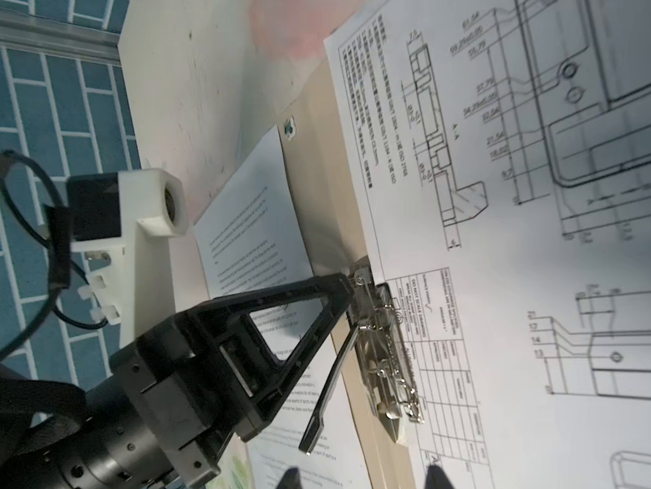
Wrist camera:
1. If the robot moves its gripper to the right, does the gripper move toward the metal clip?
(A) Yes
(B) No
A
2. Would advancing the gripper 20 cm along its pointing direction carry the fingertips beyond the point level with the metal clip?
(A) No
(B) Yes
B
